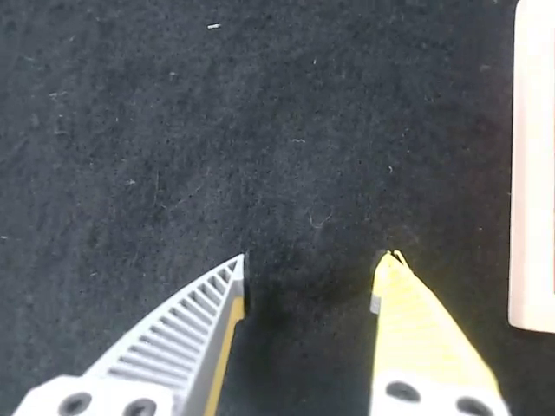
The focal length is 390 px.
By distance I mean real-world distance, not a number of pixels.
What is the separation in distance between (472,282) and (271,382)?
3.00 inches

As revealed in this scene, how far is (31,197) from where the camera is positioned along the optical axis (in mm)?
140

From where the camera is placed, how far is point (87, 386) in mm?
73

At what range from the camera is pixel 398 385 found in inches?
2.95

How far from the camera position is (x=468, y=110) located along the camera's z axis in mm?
143

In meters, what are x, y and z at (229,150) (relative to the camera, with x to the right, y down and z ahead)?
(-0.014, -0.019, 0.142)

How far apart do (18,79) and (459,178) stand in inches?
6.46

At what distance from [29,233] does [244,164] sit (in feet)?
0.258

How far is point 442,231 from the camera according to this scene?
138 mm

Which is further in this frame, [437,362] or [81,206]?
[81,206]

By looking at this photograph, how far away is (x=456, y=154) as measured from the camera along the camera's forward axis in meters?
0.142

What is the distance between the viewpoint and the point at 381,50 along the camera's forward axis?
146 mm

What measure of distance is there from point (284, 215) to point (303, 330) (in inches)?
1.57

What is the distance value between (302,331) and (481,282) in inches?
2.51

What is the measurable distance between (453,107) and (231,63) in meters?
0.083

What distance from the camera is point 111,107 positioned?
144 millimetres

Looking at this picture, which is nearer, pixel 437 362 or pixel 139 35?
pixel 437 362

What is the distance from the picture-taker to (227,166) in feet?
0.464

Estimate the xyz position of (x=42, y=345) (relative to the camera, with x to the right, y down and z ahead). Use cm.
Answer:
(-7.6, 4.8, 13.4)

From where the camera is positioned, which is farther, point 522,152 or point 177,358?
point 522,152

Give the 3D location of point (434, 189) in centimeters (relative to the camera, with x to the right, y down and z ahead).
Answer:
(5.9, -0.5, 14.0)
